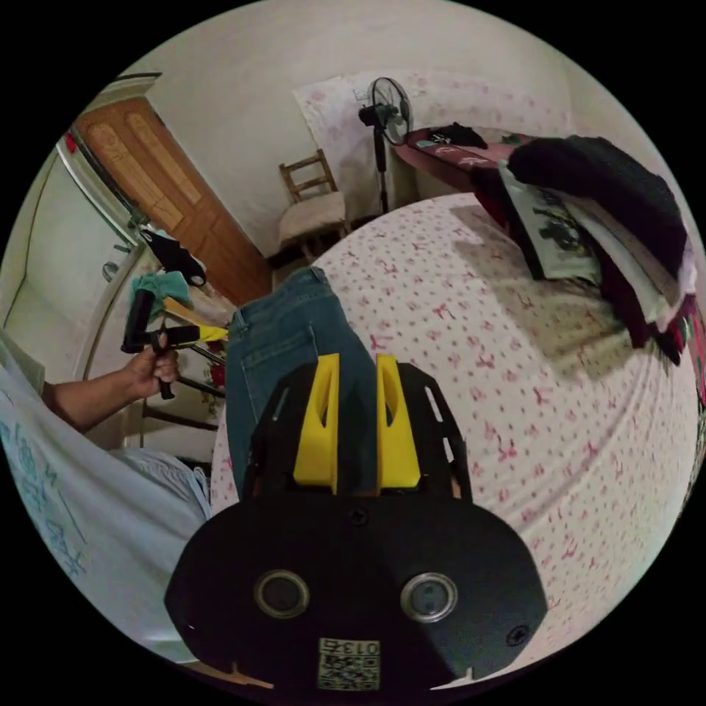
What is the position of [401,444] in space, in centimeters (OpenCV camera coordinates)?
(1.7, 3.1, 6.9)

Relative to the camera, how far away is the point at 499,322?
250mm

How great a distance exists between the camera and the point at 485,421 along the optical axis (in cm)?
20.9

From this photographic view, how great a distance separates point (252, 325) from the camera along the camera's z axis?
320 mm

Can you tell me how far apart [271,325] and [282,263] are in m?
1.802

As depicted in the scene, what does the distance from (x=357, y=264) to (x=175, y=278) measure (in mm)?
601

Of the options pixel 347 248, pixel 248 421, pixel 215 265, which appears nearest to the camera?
pixel 248 421

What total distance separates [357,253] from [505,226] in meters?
0.307

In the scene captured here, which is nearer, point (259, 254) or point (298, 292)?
point (298, 292)

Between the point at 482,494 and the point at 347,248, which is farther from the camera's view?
the point at 347,248

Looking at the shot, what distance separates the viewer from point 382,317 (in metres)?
0.305

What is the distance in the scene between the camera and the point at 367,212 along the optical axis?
56.38 inches

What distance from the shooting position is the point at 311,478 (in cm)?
5.9

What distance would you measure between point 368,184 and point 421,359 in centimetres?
161.9

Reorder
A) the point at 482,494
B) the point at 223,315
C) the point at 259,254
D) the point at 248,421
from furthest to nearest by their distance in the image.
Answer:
the point at 259,254 > the point at 223,315 > the point at 248,421 > the point at 482,494

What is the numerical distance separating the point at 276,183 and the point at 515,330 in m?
1.731

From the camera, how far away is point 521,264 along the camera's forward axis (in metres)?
0.275

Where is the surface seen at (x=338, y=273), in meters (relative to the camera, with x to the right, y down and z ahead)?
(-0.029, -0.162, 0.372)

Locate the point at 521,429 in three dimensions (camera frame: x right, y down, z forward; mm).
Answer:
(201, 85, 190)

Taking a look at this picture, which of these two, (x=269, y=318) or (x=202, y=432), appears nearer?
(x=269, y=318)

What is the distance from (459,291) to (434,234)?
162 mm

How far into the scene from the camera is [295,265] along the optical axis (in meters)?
1.736

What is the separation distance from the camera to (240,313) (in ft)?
1.108
